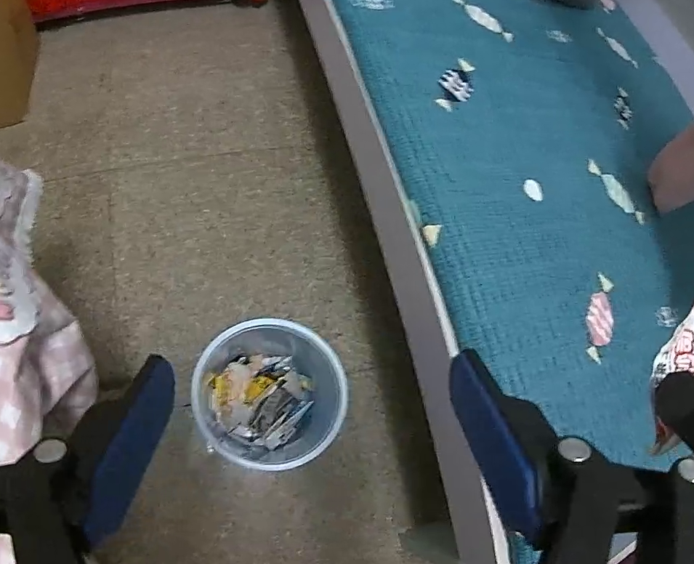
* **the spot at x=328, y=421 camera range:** 71.9 cm
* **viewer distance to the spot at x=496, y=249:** 66.5 cm
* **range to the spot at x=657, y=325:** 72.0 cm
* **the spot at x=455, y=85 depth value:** 76.9 cm
